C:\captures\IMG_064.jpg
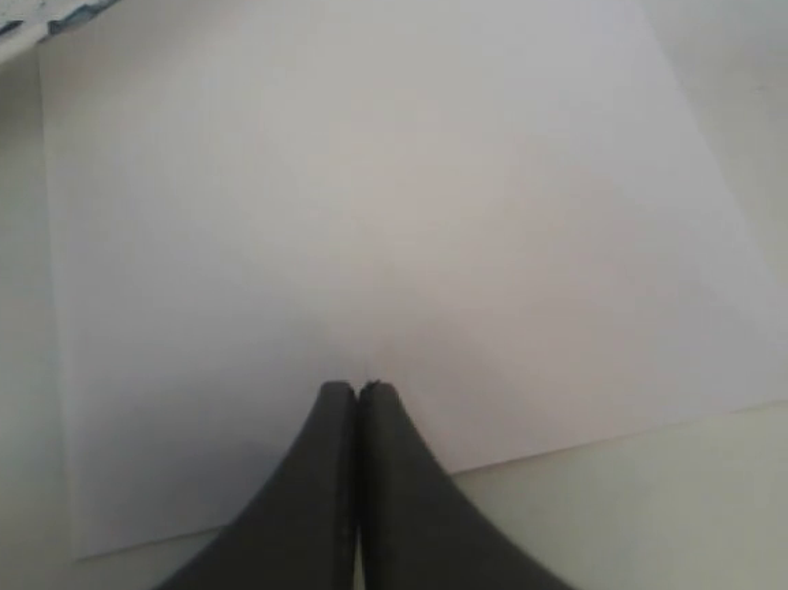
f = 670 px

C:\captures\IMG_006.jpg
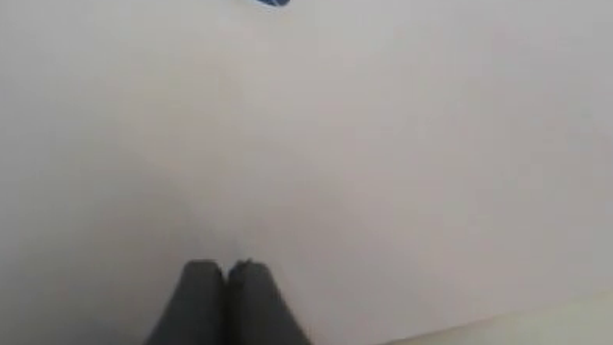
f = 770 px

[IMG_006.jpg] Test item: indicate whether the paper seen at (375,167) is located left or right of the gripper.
Right
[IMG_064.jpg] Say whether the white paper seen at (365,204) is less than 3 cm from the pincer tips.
No
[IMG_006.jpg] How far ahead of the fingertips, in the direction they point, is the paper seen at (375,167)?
4.4 cm
